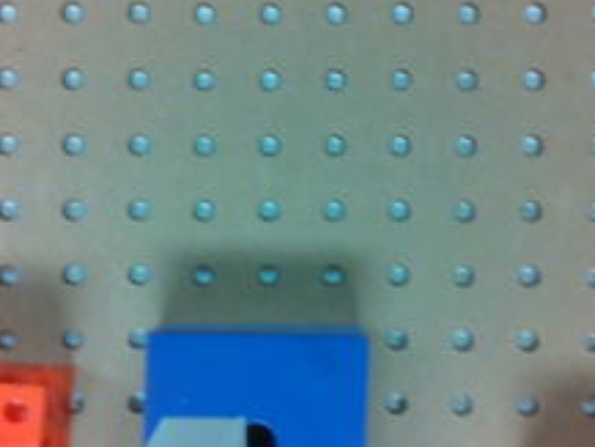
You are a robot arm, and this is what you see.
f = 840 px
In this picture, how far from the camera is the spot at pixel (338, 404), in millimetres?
301 mm, roughly.
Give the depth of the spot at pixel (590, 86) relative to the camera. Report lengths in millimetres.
The depth is 327 mm.
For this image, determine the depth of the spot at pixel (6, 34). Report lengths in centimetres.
It's about 32.4 cm away.
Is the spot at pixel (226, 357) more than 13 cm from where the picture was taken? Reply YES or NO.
YES
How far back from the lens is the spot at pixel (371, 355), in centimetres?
33.0 cm from the camera.
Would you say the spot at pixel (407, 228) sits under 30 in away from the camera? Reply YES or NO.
YES
